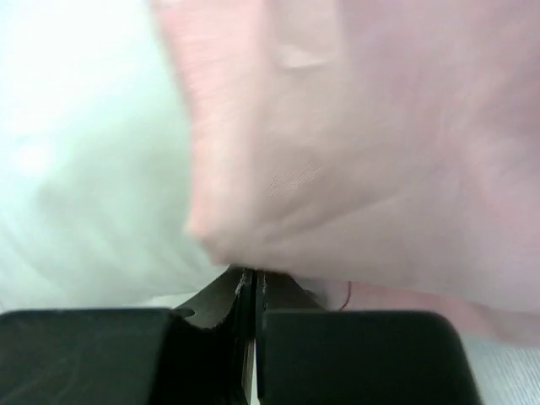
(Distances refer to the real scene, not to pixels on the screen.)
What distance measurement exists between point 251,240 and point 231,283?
1.60 inches

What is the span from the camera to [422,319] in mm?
34

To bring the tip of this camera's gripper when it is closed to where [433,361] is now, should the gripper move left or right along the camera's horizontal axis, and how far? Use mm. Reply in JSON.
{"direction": "right", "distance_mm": 20}

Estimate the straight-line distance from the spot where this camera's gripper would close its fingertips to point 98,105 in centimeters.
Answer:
11.3

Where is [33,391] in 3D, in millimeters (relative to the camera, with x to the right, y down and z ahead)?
(-21, 17, 30)

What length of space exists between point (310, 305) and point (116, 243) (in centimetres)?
13.2

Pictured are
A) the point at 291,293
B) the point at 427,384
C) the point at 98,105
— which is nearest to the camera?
the point at 427,384

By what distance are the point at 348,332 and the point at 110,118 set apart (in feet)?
0.58

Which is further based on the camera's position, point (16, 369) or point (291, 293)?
point (291, 293)

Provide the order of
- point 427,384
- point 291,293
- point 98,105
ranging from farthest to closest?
point 98,105 → point 291,293 → point 427,384

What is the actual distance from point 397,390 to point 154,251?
6.13 inches

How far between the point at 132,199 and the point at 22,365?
150 millimetres

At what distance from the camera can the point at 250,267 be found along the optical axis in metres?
0.11

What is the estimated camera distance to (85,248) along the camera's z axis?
0.588ft

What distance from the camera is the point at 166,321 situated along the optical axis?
34mm

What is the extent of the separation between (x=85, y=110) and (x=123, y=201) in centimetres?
5.1

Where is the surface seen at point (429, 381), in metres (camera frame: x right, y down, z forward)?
(0.014, 0.016, 0.030)

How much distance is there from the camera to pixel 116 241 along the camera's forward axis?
0.17 meters

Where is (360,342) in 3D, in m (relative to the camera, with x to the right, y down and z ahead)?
(0.009, 0.013, 0.032)

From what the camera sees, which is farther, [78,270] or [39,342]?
[78,270]

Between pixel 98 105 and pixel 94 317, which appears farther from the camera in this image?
pixel 98 105

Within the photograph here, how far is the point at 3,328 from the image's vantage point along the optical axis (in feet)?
0.11

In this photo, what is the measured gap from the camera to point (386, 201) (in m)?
0.12

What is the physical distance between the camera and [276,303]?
0.08 m

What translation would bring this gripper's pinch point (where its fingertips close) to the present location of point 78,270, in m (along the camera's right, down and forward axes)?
(-0.100, 0.016, 0.030)

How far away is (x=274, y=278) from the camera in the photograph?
3.92 inches
